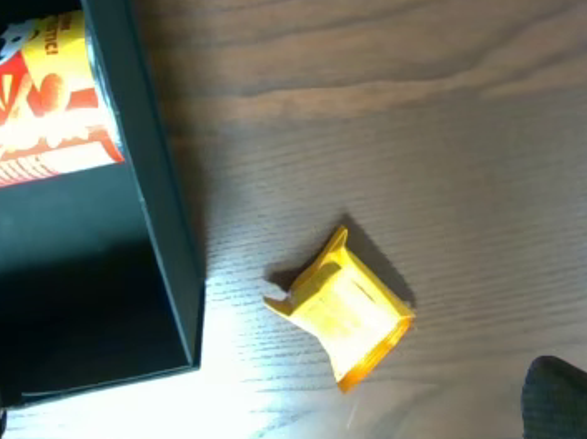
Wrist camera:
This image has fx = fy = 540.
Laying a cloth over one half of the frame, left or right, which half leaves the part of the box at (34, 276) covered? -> left
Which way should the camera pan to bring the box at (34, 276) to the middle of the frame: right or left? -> left
